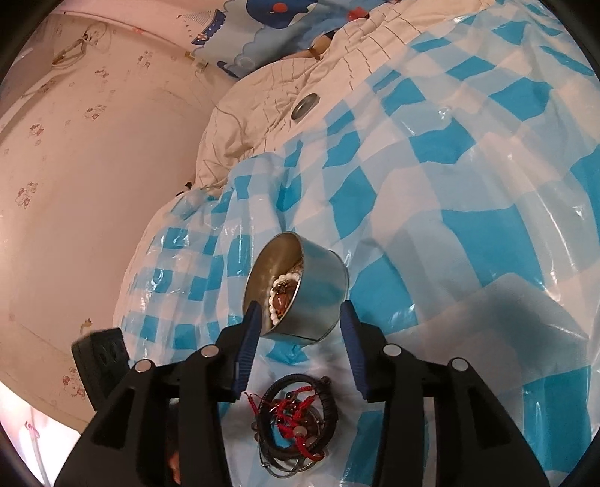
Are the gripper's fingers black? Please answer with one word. Yes
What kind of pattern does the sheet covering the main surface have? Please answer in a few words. Blue and white checks
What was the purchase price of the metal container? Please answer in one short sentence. The price of the metal container cannot be determined from the photo.
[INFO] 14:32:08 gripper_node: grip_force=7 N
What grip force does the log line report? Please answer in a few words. 7 N
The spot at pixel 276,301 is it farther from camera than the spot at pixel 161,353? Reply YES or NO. NO
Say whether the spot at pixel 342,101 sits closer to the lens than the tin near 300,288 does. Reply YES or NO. NO
